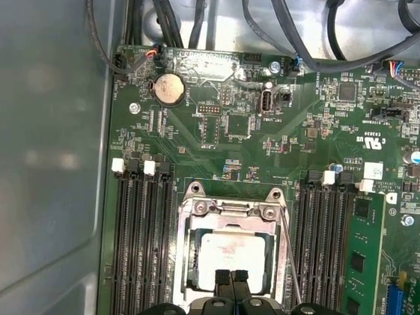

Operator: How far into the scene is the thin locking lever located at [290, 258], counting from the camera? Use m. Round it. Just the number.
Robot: 0.20
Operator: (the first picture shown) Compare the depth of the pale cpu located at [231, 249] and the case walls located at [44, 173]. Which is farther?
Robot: pale cpu
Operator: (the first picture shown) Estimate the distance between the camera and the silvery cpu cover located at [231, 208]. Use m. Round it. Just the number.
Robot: 0.20
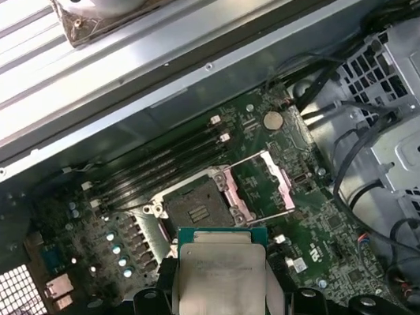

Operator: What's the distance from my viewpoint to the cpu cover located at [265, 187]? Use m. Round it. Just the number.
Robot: 0.33
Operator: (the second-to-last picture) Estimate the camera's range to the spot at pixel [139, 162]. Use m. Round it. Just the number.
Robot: 0.19
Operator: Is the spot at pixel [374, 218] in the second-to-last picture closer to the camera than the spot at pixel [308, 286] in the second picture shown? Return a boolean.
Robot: true
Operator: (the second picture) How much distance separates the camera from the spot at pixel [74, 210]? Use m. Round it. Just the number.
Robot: 0.32
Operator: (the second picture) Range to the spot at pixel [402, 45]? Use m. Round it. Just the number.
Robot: 0.26
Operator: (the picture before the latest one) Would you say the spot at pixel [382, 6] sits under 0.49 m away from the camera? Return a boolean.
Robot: true
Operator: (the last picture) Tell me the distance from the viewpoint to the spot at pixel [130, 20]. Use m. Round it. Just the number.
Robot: 0.36
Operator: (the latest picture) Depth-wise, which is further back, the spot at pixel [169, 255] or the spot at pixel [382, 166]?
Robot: spot at pixel [169, 255]
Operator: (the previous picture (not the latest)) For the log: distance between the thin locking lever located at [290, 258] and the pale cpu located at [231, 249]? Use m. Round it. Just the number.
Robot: 0.04
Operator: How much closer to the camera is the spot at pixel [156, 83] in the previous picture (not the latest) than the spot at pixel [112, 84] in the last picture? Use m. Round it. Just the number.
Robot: 0.16
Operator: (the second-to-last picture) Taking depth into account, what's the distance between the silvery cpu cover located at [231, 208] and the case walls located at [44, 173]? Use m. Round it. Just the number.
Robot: 0.11
